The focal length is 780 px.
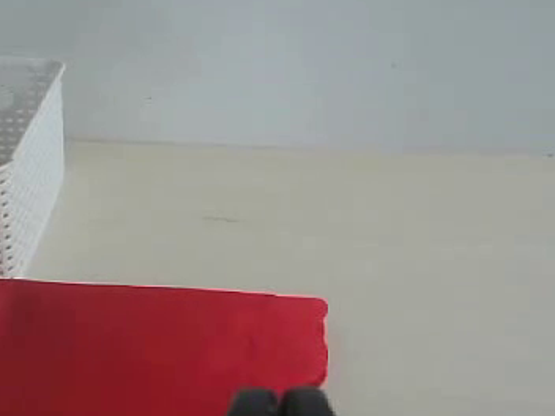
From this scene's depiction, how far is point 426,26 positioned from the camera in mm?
636

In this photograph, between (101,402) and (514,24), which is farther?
(514,24)

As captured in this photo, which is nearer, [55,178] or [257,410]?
[257,410]

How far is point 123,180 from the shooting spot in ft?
2.078

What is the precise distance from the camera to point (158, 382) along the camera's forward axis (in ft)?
1.319

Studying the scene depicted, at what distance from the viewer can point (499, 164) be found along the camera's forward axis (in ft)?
2.220

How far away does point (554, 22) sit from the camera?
629mm

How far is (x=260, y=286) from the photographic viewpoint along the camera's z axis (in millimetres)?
504

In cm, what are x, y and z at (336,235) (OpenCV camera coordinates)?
(4.3, 2.0, 56.5)

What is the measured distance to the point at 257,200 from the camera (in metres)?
0.607

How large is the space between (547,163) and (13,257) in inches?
17.79

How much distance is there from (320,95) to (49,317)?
0.328 m

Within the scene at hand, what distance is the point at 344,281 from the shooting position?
1.680 ft

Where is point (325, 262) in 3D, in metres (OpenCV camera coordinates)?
(0.033, 0.037, 0.533)

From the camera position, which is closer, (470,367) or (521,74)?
(470,367)

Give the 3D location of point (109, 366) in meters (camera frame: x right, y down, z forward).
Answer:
(-0.089, 0.084, 0.410)

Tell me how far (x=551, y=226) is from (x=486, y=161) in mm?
114

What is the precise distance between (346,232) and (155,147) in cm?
21.2

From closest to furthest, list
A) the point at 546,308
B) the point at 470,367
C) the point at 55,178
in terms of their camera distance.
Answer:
the point at 470,367 → the point at 546,308 → the point at 55,178

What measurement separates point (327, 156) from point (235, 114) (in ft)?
0.291

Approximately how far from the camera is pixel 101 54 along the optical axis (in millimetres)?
663

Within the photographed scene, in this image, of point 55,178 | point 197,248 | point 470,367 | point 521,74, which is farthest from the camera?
point 521,74

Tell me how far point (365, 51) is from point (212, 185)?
0.169 metres
